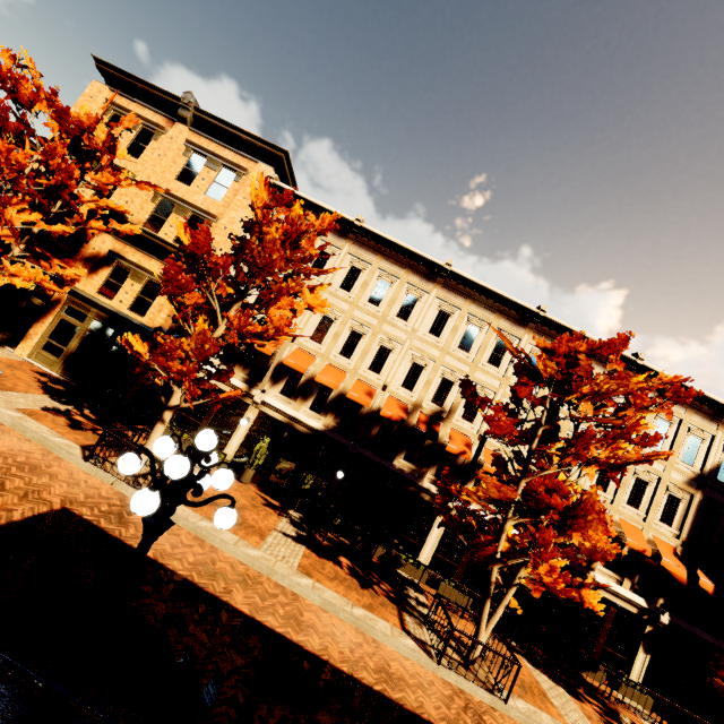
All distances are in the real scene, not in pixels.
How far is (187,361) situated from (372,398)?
8239 millimetres

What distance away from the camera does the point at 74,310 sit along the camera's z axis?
57.3 ft

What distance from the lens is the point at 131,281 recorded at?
17797 mm

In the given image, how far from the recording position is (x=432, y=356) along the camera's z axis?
17.5m

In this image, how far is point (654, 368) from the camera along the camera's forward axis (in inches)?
669

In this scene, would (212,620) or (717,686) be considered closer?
(212,620)

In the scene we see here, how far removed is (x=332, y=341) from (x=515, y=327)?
908cm

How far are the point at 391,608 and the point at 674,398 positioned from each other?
11096mm

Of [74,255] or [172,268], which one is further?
[74,255]

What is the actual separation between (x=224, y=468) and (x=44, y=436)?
399 inches

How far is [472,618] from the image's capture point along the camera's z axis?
47.3 ft

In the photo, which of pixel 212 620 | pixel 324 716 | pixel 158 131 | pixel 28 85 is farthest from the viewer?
pixel 158 131

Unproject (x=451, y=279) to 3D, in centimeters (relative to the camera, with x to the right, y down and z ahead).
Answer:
(450, -410, 1811)

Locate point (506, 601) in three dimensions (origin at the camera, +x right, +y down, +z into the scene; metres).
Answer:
(4.30, 7.14, 10.80)

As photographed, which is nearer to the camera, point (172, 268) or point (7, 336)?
point (172, 268)

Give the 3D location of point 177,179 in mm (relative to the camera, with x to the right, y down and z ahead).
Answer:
(-9652, -9534, 18891)

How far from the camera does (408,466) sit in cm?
1686

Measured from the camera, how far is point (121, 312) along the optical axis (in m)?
17.2

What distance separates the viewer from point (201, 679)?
5.79 m

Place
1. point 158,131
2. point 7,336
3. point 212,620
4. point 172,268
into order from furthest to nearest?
point 158,131 → point 7,336 → point 172,268 → point 212,620

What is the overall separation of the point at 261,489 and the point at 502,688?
11412 millimetres

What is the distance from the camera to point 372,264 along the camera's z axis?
18.3 m

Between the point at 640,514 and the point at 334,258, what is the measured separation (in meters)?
18.8
